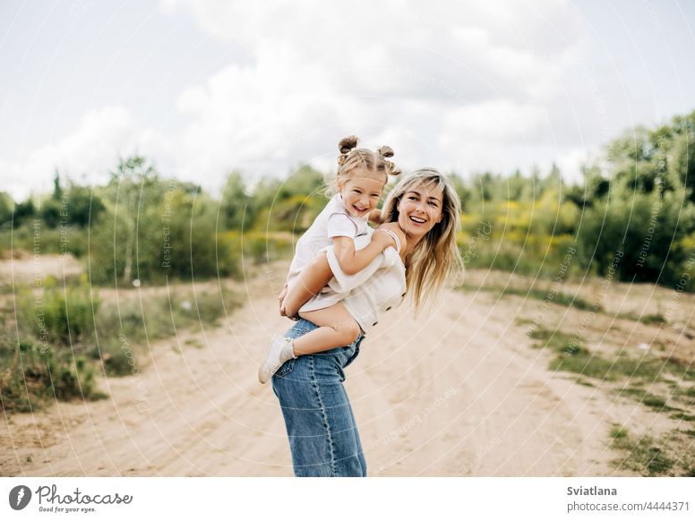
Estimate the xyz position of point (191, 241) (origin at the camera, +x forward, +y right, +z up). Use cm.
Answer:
(1055, -253, 31)

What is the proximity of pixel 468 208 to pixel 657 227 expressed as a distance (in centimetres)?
525

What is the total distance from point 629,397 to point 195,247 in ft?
23.8

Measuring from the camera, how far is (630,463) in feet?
15.7

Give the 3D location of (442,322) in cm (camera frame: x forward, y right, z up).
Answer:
(916, 134, -88)

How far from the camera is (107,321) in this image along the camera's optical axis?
24.7 ft

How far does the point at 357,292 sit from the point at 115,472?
2.90 metres

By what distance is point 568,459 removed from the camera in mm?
4816

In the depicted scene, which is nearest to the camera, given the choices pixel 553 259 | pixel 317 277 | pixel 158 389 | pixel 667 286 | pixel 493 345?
pixel 317 277

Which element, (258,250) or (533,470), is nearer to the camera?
(533,470)

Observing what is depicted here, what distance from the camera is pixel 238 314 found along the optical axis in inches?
375

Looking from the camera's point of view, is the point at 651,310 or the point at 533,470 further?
the point at 651,310

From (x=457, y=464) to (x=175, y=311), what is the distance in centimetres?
518

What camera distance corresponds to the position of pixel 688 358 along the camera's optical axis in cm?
702

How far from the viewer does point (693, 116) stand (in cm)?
857

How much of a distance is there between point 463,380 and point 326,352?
176 inches

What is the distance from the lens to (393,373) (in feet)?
22.6

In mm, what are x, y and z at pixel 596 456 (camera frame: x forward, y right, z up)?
(4878, 1863, -1467)

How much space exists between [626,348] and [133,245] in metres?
6.81

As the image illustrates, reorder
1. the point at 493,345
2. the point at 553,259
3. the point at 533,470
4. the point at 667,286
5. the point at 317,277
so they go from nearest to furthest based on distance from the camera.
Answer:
1. the point at 317,277
2. the point at 533,470
3. the point at 493,345
4. the point at 667,286
5. the point at 553,259

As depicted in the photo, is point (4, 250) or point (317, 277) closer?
point (317, 277)

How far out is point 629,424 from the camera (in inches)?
214

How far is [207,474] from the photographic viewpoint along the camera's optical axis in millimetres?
4542
